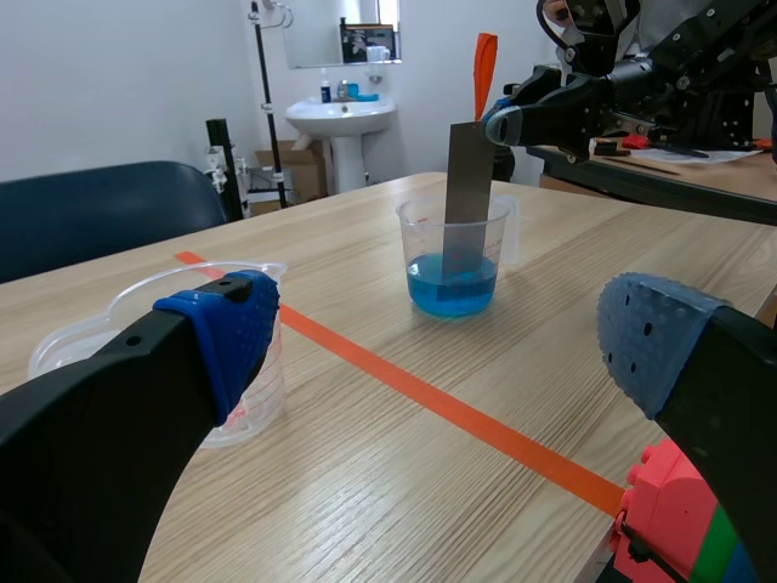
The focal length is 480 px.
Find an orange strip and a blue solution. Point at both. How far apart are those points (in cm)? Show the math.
Orange strip: at (578, 480), depth: about 24.8 cm
Blue solution: at (463, 294), depth: about 39.4 cm
Gap across the image: about 10.7 cm
Depth gap = 39.4 - 24.8 = 14.6 cm
Straight-line distance = sqrt(gap across the image^2 + depth gap^2) = sqrt(10.7^2 + 14.6^2) = 18.1 cm
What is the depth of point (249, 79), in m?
2.469
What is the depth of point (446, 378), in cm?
33.3
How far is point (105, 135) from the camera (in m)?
1.988
